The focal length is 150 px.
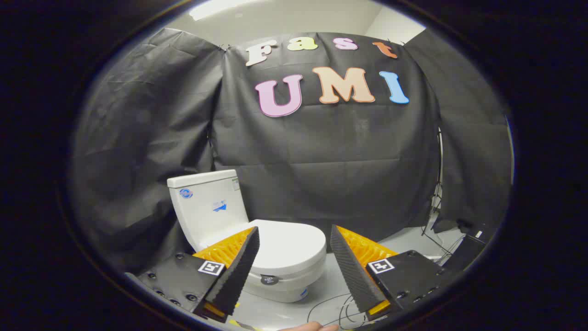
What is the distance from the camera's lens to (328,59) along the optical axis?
0.687 metres

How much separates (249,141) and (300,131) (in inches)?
12.33

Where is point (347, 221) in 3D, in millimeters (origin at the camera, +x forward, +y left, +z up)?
(783, -280, -325)

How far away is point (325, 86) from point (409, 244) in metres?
1.195

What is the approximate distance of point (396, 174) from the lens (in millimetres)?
717

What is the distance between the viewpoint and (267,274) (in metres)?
0.272

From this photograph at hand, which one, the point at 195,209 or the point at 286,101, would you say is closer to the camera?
the point at 195,209

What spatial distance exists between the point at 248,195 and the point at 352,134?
71.2 centimetres

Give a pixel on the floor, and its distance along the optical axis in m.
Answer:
(399,243), 0.669 m

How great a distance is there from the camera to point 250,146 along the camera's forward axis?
33.33 inches

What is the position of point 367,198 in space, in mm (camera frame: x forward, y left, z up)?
(753, -380, -168)

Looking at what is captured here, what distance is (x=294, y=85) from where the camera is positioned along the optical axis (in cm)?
74.3

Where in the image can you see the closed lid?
(287, 246)

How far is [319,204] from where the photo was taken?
0.798 meters

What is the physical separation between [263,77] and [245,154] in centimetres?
59.7

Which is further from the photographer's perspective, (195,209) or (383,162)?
(383,162)

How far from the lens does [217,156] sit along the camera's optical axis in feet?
2.837

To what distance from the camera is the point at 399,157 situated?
2.322 feet

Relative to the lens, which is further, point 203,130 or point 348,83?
point 203,130
